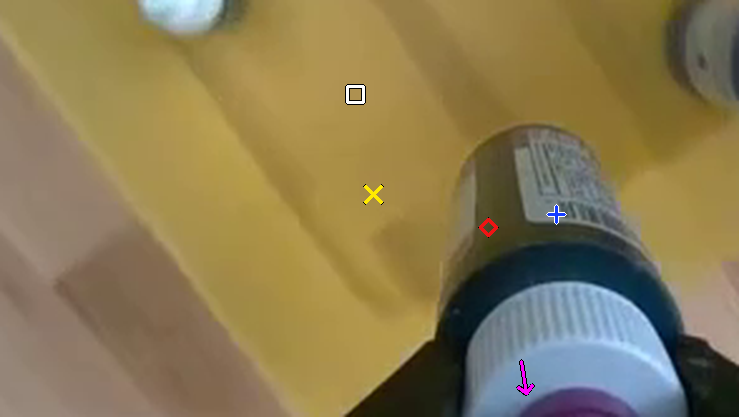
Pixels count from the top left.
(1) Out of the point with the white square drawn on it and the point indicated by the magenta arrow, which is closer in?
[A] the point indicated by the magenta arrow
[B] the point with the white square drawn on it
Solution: [A]
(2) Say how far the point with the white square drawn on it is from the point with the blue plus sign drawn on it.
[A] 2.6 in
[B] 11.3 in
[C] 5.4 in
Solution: [C]
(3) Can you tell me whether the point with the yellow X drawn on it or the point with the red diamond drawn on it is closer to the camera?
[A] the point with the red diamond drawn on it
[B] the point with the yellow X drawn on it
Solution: [A]
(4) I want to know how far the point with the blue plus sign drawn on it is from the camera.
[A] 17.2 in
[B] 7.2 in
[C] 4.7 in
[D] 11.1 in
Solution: [C]
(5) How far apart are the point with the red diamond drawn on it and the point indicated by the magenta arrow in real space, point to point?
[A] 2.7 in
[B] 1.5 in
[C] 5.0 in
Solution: [B]
